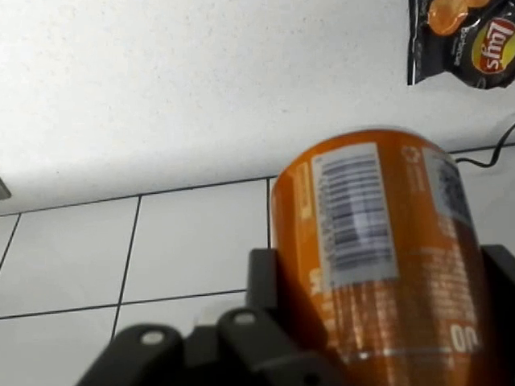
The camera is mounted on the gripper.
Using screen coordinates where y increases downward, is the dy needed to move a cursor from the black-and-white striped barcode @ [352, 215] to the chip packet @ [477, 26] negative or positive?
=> Negative
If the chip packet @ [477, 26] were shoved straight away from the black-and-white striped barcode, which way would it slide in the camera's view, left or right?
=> Right
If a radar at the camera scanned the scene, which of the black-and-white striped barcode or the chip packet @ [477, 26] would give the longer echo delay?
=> The chip packet
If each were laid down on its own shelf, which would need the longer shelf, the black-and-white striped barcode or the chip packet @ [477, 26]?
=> The chip packet
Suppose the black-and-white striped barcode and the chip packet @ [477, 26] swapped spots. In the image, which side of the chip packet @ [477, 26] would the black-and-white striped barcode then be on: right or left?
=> Right
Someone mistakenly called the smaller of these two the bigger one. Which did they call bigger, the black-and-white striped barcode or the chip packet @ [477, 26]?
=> The black-and-white striped barcode
